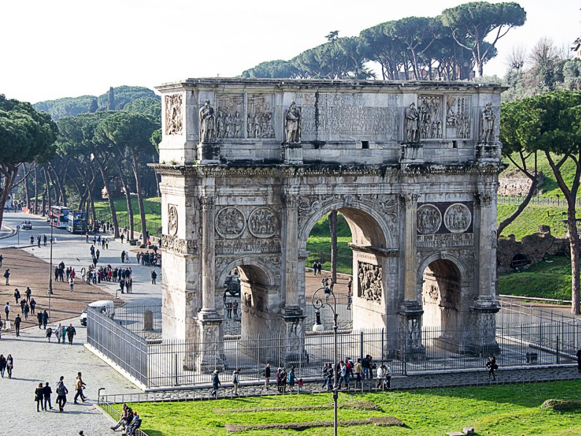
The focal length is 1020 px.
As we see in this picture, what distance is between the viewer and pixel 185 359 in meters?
43.1

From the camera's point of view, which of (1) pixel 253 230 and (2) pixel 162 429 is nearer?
(2) pixel 162 429

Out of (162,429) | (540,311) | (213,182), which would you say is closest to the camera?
(162,429)

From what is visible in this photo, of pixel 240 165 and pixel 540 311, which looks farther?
pixel 540 311

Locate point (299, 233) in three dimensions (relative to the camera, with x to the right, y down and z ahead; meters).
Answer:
(0.39, 0.69, 44.16)

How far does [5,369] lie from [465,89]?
24032 mm

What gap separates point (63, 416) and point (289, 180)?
44.9 feet

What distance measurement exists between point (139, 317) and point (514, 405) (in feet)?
77.7

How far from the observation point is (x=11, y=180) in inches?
2495

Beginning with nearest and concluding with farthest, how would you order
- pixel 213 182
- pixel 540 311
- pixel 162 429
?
pixel 162 429 → pixel 213 182 → pixel 540 311

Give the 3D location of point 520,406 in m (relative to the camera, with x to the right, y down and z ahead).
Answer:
(8.78, 7.20, 38.83)

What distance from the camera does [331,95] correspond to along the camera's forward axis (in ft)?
146

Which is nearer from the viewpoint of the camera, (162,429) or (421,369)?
(162,429)

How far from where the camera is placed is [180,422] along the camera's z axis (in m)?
36.0

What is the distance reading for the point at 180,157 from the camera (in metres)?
43.2

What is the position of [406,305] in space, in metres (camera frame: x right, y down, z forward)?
(5.19, 3.90, 45.44)

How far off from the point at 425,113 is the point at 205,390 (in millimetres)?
16028

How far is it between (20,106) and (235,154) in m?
31.7

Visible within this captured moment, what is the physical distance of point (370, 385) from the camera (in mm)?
41918

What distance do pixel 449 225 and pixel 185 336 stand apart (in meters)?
13.2

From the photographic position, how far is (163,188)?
148 ft

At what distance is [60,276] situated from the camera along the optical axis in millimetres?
72741

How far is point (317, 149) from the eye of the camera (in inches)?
1748
